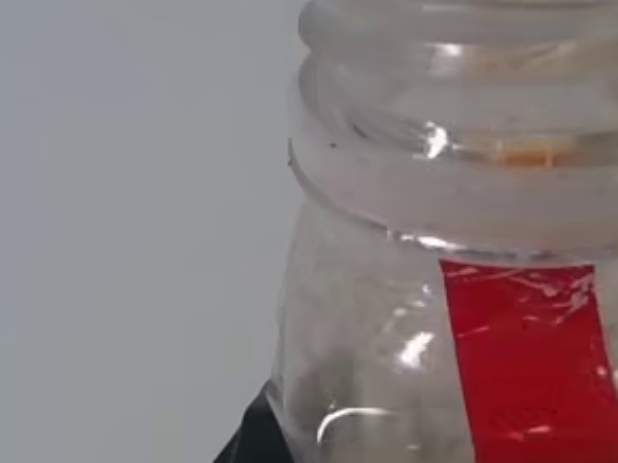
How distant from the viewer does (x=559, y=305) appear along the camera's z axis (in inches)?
2.60

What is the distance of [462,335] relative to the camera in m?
0.067

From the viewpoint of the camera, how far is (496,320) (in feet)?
0.219

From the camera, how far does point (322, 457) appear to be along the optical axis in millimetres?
68

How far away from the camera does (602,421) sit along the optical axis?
0.059 m

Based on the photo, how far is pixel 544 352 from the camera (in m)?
0.064

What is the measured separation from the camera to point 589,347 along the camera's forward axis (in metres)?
0.064
